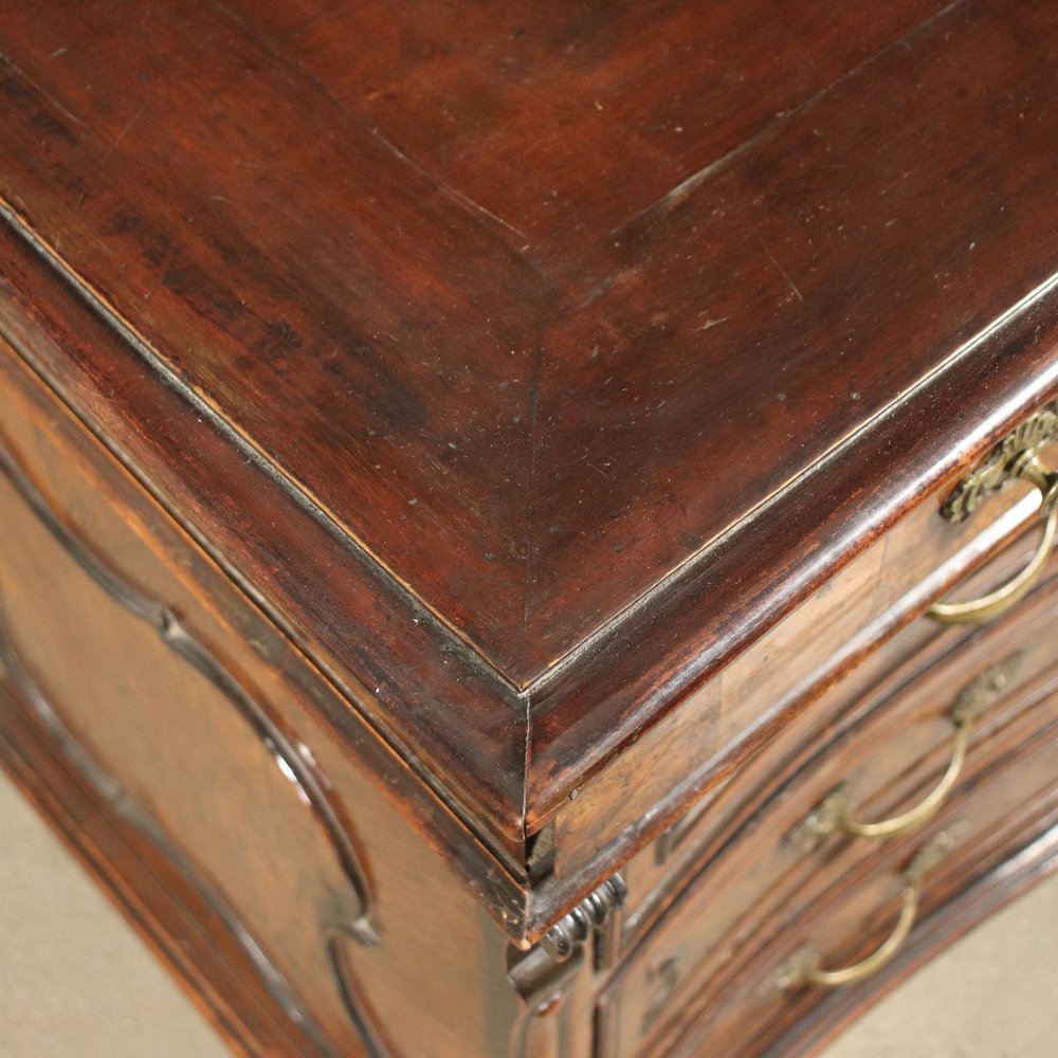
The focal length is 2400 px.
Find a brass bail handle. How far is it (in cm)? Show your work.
Location: (892, 943)
Edges: (780, 987), (964, 826)
Size in pixels = sqrt((964 - 780)**2 + (987 - 826)**2) = 244 px
Actual size ~ 9.9 cm
Depth = focal length * actual size / size in pixels = 2400 * 9.9 / 244 = 97.4 cm
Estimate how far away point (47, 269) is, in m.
0.703
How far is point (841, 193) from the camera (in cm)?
71.3
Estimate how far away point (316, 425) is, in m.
0.672
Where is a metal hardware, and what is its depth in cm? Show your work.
Location: (936, 797)
Edges: (801, 852), (1021, 655)
Size in pixels = sqrt((1021 - 801)**2 + (852 - 655)**2) = 295 px
Actual size ~ 10.6 cm
Depth = focal length * actual size / size in pixels = 2400 * 10.6 / 295 = 86.2 cm
